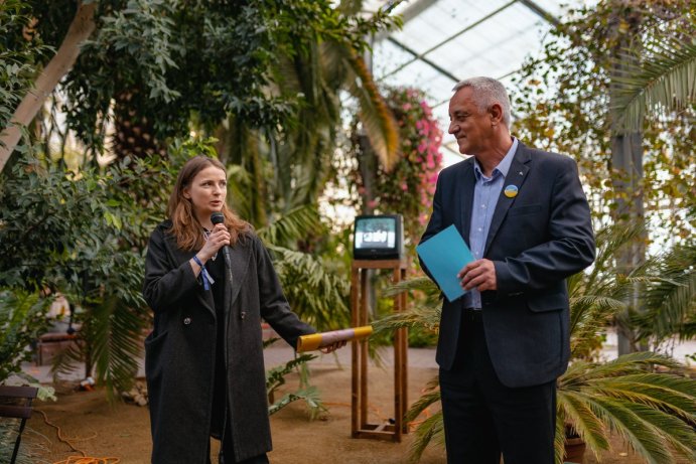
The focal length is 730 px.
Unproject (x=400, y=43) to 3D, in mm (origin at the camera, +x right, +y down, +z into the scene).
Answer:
(915, -3289, 12734)

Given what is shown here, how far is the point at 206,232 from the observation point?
319 centimetres

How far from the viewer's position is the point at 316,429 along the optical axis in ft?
18.9

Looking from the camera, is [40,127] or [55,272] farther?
[40,127]

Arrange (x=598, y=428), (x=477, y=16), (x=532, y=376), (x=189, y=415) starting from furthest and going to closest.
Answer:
1. (x=477, y=16)
2. (x=598, y=428)
3. (x=189, y=415)
4. (x=532, y=376)

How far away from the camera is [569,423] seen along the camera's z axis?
14.5 feet

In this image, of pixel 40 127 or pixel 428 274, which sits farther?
pixel 40 127

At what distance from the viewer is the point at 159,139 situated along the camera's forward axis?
5590 millimetres

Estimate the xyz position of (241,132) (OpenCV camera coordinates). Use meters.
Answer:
(-1.42, -1.32, 9.66)

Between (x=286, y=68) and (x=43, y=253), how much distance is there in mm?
6479

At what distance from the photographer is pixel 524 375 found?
2320 millimetres

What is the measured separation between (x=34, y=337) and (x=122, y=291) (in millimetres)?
1248

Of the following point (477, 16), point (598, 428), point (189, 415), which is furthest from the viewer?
point (477, 16)

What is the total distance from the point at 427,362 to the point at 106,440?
191 inches

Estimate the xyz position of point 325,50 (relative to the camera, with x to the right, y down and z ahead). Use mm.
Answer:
(-317, -2593, 10430)

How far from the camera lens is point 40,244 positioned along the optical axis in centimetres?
432

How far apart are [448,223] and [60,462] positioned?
347 centimetres

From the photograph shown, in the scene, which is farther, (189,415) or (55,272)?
(55,272)

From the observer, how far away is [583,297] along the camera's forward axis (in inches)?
173

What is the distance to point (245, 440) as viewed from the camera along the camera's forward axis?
3.01 meters

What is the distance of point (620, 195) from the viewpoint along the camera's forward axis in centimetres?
624

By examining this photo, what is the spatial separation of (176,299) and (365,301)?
9.11 feet

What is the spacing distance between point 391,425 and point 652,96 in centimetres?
301
